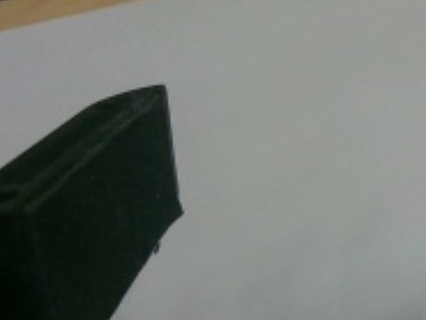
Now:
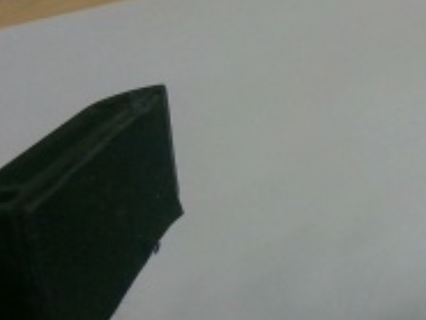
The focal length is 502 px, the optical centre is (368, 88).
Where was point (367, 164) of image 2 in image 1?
[368, 167]
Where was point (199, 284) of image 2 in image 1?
[201, 286]
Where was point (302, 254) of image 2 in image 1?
[304, 257]
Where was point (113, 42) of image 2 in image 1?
[116, 45]
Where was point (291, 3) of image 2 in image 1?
[292, 6]
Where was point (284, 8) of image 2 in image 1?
[286, 11]
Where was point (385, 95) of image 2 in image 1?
[387, 98]
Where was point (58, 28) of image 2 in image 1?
[61, 31]
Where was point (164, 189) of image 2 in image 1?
on the gripper
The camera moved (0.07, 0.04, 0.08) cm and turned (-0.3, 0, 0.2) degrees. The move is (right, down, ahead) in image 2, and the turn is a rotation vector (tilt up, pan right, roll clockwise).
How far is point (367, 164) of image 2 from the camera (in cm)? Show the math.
Same point in image 1: (368, 167)
Lens distortion: small
With the camera's turn undone = (368, 167) rotated by (0.3, 0, -0.2) degrees = (368, 164)
Shift in x = 368 - 367 = 1 px, too small to triangulate
Depth by eye ≈ 23.5 cm
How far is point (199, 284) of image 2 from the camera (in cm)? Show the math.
Same point in image 1: (201, 286)
Lens distortion: small
With the camera's turn undone = (201, 286) rotated by (0.3, 0, -0.2) degrees = (202, 284)
Shift in x = 202 - 199 = 3 px, too small to triangulate
Depth by eye ≈ 18.9 cm
